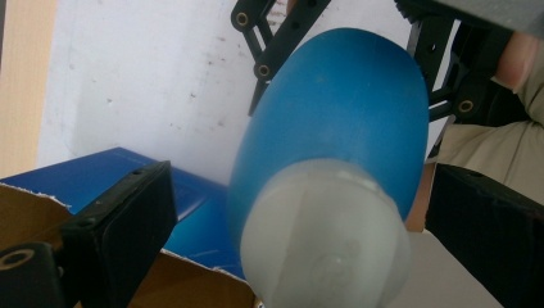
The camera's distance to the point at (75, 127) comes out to 388mm.
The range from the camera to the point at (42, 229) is 301mm.
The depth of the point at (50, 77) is 374mm.
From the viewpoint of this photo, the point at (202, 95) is 358mm away.
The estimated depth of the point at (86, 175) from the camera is 287mm.
